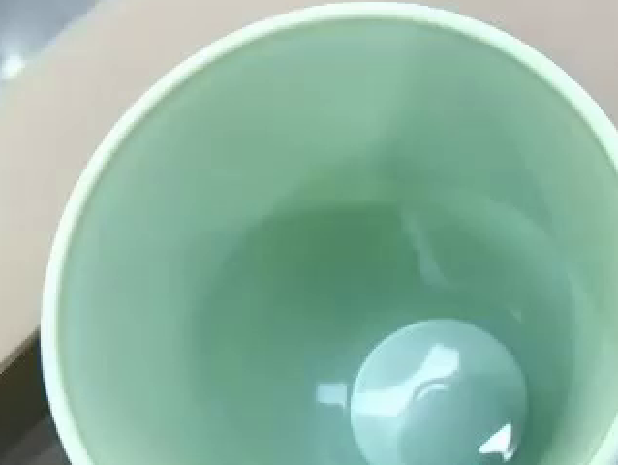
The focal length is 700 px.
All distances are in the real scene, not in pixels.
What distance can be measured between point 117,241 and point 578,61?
22.5cm

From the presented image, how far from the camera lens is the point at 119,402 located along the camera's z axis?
0.11 metres

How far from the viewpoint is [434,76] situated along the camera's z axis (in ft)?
0.40

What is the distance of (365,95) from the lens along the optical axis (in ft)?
0.42

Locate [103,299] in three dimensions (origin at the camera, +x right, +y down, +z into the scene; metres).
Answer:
(-0.035, 0.011, 0.116)

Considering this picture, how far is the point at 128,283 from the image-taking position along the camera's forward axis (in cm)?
12.2

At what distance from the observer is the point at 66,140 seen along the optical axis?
0.29 metres

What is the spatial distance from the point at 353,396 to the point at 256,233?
88mm

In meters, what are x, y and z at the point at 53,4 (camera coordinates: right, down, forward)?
(-0.556, -0.508, 1.423)

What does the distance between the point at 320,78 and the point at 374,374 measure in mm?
116

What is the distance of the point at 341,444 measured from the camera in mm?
196

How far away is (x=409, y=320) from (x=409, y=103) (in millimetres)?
90

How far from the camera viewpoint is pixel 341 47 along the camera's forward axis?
119 mm

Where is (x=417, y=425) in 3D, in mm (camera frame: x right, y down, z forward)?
(33, 59, 209)

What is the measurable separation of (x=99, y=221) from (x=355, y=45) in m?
0.05

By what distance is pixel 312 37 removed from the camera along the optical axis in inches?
4.59

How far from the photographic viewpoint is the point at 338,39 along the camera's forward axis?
0.12 m

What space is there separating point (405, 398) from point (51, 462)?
0.13 meters
